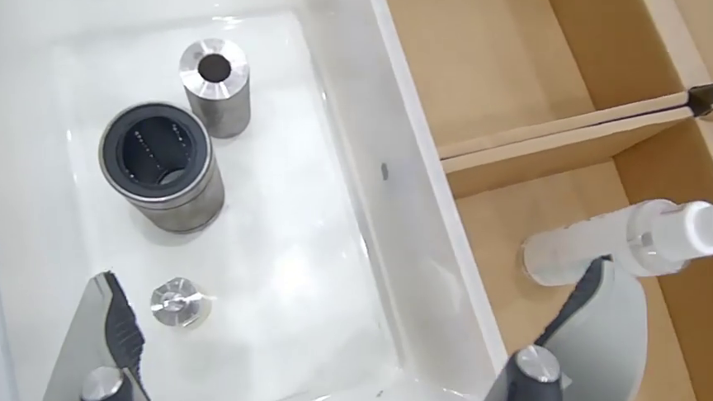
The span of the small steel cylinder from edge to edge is 0.034 m.
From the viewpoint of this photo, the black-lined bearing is 0.244 m away.
